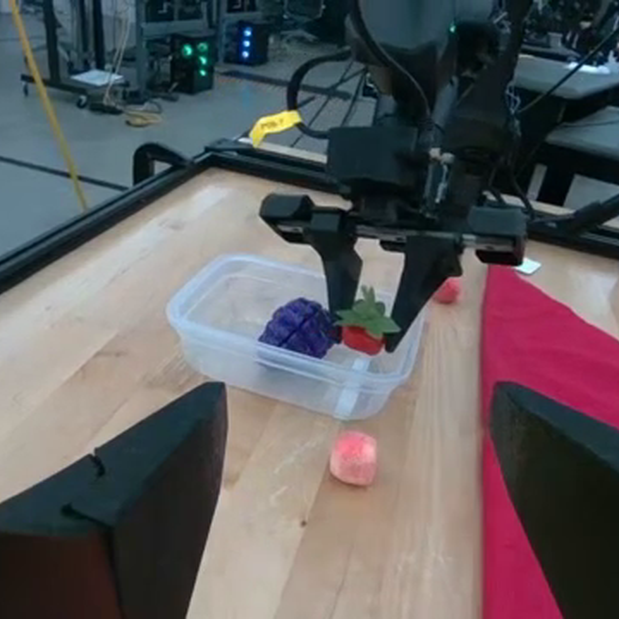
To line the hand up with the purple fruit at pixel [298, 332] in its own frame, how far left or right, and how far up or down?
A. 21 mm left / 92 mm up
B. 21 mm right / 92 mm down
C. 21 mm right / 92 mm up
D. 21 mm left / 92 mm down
D

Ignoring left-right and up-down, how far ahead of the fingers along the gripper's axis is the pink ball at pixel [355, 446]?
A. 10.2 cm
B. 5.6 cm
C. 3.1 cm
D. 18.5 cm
D

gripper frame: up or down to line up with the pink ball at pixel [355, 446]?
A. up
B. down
B

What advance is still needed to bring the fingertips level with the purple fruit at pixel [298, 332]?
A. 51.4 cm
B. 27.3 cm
B

